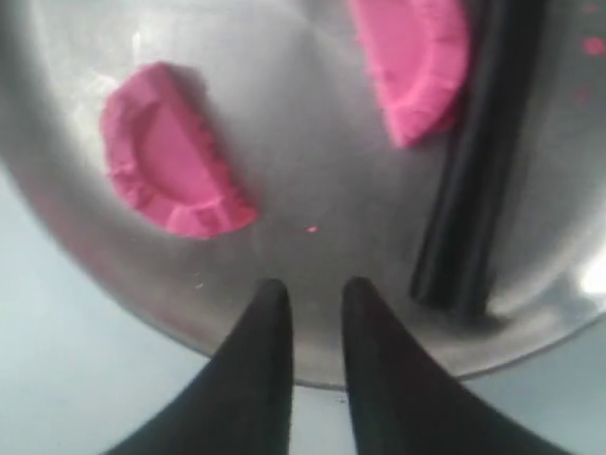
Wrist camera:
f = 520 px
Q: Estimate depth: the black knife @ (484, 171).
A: 16.2 cm
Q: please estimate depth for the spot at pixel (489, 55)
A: 15.1 cm
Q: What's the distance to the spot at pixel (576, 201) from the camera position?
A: 16.4 cm
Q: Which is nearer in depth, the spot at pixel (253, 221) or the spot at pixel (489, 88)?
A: the spot at pixel (489, 88)
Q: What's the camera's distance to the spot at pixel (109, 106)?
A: 18.3 cm
